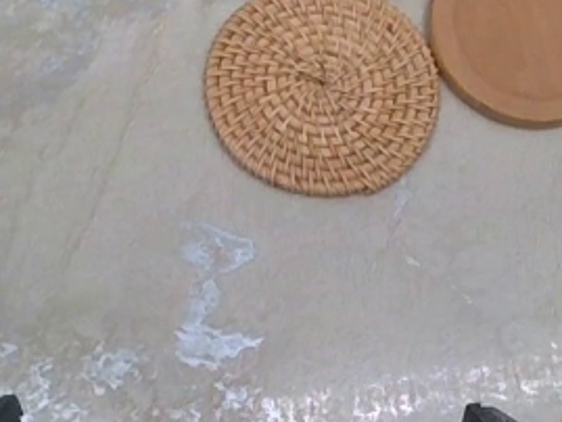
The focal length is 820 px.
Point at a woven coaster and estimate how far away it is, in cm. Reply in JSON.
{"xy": [320, 72], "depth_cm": 34.5}
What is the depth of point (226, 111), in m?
0.339
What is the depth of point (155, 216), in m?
0.332
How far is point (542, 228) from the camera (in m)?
0.339
